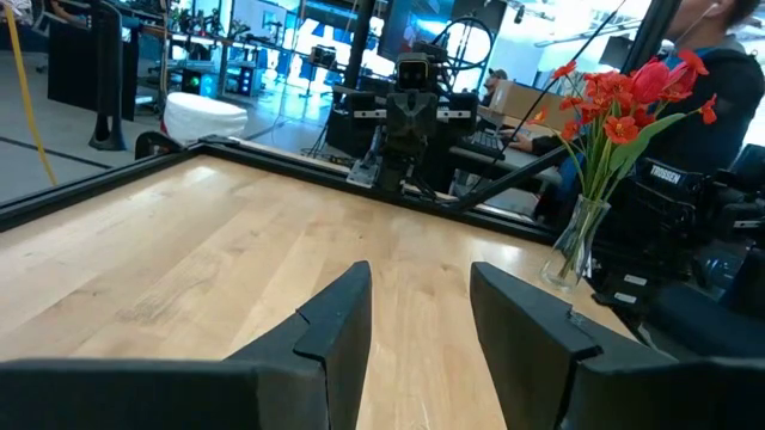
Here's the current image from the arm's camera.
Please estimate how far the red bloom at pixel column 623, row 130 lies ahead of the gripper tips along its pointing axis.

Roughly 34.7 cm ahead of the tips.

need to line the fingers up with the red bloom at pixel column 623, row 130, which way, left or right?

Looks like right.

